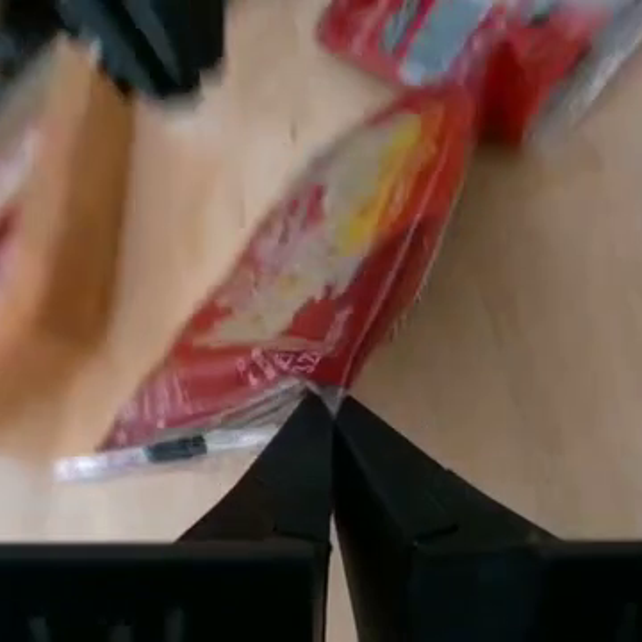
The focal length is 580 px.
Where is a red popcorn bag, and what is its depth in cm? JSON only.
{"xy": [288, 327], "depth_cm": 13.5}
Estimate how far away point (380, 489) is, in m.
0.070
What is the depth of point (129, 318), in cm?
31.8
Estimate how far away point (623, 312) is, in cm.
14.7
